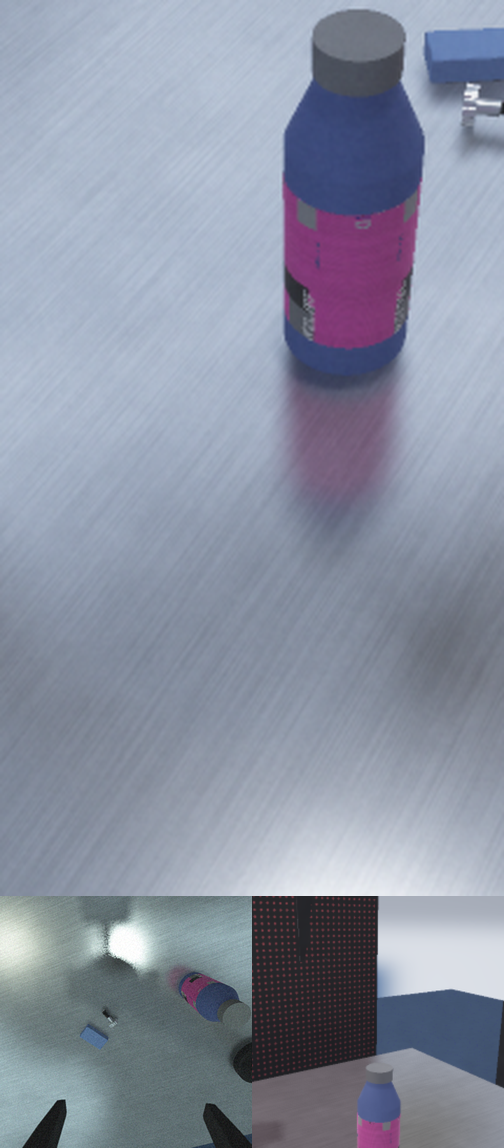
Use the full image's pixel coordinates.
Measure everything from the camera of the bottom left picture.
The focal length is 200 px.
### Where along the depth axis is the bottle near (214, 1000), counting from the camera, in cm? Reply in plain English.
The estimated depth of the bottle near (214, 1000) from the camera is 23.8 cm.

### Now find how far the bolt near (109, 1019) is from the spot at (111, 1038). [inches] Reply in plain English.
The Euclidean distance from the spot at (111, 1038) to the bolt near (109, 1019) measures 1.9 in.

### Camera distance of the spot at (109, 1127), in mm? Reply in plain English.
From where the picture was taken, the spot at (109, 1127) is about 468 mm away.

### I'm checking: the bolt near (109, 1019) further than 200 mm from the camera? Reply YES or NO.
YES

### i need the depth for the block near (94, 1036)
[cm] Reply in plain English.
The block near (94, 1036) has a depth from the camera of 35.7 cm.

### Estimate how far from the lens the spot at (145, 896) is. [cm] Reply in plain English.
Looking through the camera, the spot at (145, 896) is about 28.6 cm away.

